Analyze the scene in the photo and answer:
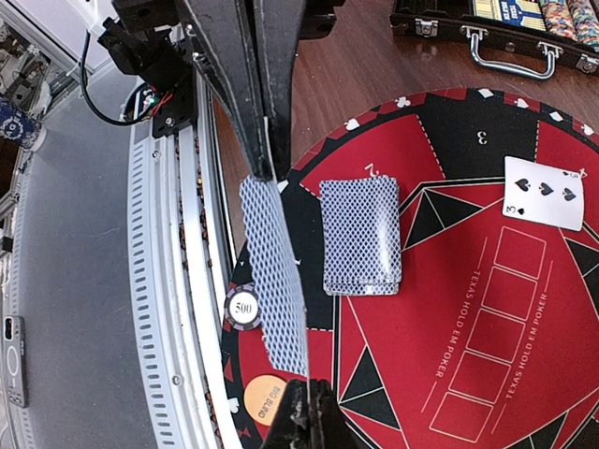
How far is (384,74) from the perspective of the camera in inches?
12.70

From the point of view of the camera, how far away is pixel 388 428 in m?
0.218

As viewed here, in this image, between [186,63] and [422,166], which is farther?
[186,63]

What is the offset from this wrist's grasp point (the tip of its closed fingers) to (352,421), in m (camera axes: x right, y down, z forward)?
(0.039, 0.112, 0.136)

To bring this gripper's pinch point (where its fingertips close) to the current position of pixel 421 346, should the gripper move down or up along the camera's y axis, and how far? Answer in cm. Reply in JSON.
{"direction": "down", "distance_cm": 4.7}

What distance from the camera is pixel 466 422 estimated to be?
20.1 cm

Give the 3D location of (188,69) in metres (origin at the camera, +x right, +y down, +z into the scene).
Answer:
(-0.164, -0.216, 0.397)

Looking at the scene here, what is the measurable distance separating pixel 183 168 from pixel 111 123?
0.559 feet

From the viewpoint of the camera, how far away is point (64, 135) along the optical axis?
0.490 m

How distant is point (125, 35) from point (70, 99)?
15.70 inches

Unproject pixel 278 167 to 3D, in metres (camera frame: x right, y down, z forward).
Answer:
(-0.008, -0.018, 0.104)

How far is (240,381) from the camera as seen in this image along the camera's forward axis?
0.264 m

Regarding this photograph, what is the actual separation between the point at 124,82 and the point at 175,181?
28.0cm

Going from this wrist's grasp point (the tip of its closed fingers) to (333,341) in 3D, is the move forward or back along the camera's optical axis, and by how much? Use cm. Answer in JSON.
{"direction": "forward", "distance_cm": 16.2}

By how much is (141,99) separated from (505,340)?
1.818 feet

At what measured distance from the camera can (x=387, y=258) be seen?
0.795ft

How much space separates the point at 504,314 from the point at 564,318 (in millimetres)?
62

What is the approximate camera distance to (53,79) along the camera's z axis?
60.4cm

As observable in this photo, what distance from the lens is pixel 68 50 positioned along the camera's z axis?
0.461m

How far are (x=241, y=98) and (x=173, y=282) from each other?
271mm

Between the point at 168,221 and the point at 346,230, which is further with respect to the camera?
the point at 168,221

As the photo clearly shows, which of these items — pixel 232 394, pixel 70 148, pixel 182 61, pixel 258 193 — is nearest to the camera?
pixel 258 193

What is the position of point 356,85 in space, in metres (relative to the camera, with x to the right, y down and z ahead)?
(0.058, -0.151, 0.328)

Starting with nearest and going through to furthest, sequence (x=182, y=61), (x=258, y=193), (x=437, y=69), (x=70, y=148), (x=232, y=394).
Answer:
(x=258, y=193) → (x=232, y=394) → (x=437, y=69) → (x=182, y=61) → (x=70, y=148)

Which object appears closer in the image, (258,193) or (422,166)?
(258,193)

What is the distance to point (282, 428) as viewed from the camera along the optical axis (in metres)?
0.064

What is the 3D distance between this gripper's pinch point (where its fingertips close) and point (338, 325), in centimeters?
17.1
